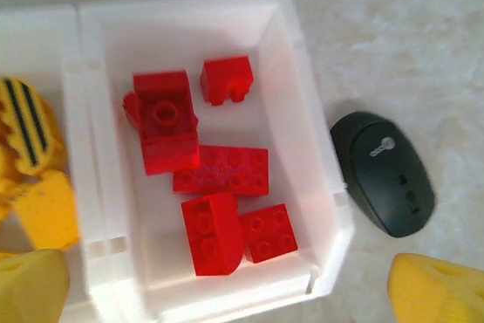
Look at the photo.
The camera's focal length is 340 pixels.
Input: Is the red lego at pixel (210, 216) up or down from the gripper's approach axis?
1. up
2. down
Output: 2.
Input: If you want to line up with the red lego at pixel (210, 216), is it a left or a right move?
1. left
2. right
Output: 1.
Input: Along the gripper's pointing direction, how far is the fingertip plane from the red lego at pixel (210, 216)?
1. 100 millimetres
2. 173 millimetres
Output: 1.
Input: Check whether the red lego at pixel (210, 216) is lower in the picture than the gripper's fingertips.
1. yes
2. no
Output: 2.
